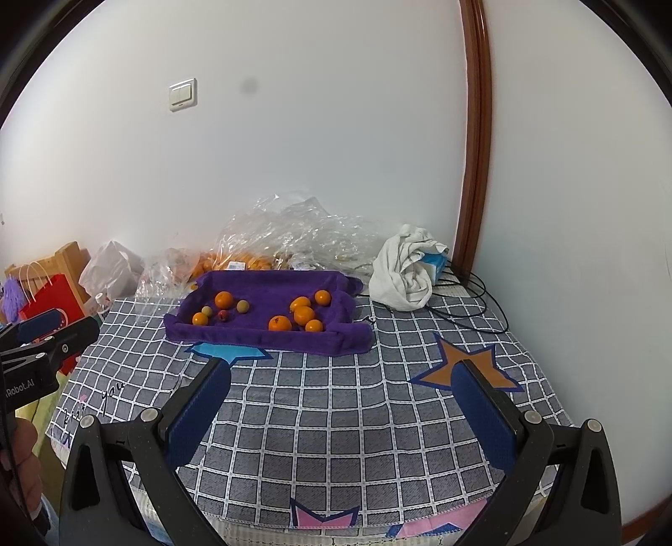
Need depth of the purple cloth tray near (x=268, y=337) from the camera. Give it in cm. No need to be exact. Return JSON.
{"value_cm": 43}
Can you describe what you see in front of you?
I see a bed or table covered with a grey and white grid-patterned cloth decorated with stars, set against a plain white wall. Small round fruits, mostly orange, lie in a purple fabric-covered container, with clear plastic bags behind it and a bundled white cloth and black cable to the right. Dark gripper fingers with blue pads reach in from the lower part of the view.
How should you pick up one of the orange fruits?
Close the padded fingers gently around its sides so the soft fruit isn't squashed.
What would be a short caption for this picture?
Robot grippers facing fruit on purple fabric
